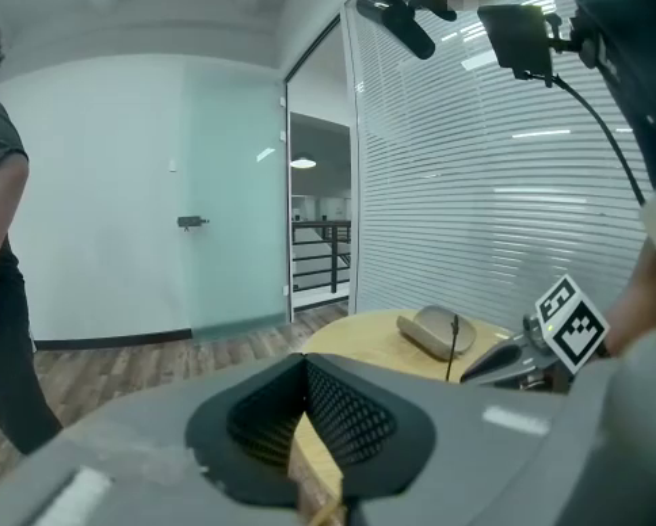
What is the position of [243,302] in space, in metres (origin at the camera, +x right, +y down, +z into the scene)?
(-0.712, 0.352, 1.635)

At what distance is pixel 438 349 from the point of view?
380mm

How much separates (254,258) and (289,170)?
32.05 inches

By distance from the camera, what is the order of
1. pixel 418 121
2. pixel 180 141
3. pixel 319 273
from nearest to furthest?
pixel 418 121
pixel 180 141
pixel 319 273

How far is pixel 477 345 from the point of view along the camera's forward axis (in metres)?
0.444

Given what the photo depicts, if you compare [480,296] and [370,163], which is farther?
[370,163]

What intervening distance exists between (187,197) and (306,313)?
63.58 inches

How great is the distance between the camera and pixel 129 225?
1041 mm

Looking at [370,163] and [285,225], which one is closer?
[370,163]

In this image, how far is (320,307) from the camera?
2348mm

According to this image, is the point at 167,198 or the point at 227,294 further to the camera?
the point at 227,294

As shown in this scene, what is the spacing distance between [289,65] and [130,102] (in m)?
1.313

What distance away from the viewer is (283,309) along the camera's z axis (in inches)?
73.46

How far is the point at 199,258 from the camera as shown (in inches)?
53.91

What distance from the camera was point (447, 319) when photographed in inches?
18.62

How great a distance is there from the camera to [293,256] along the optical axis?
216.5 centimetres

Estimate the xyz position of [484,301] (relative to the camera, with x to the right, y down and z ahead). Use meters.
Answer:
(0.509, 0.130, 0.597)

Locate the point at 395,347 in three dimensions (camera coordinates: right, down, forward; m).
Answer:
(0.156, 0.194, 0.454)

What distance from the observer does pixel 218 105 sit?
1.184 m

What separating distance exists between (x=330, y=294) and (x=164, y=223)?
72.89 inches

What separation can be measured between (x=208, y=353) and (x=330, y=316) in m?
1.238

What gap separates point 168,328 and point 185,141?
1.497 meters

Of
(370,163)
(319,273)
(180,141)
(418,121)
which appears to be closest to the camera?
(418,121)
